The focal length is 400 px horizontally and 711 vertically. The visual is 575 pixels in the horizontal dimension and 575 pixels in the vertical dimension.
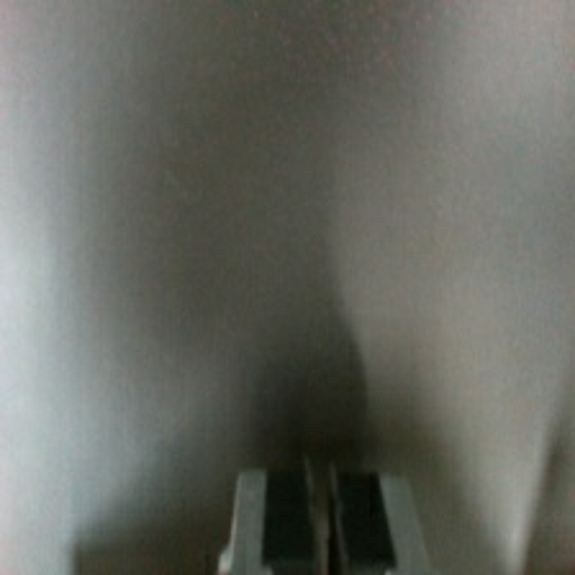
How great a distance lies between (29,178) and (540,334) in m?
0.101

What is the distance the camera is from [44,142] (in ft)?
0.237

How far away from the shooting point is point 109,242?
3.03 inches

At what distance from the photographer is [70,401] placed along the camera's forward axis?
84mm

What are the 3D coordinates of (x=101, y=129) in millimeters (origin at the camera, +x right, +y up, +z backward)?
(-34, 15, -72)

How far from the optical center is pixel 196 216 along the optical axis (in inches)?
3.01

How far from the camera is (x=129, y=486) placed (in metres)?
0.089

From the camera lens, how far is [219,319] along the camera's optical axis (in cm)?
8.1

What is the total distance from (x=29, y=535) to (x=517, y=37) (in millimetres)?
115

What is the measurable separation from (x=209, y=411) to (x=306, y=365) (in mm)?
21

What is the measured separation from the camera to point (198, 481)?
8.9 centimetres

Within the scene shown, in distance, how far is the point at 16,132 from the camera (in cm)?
7.2

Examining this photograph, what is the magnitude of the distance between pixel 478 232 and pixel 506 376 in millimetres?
20

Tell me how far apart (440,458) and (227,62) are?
0.065 metres

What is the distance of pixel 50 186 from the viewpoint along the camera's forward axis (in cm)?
7.4

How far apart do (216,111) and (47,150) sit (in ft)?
0.100

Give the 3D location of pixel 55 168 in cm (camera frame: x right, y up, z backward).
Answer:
(-4.3, 1.2, -7.3)

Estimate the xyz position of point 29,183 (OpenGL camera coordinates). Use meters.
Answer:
(-0.048, 0.010, -0.074)
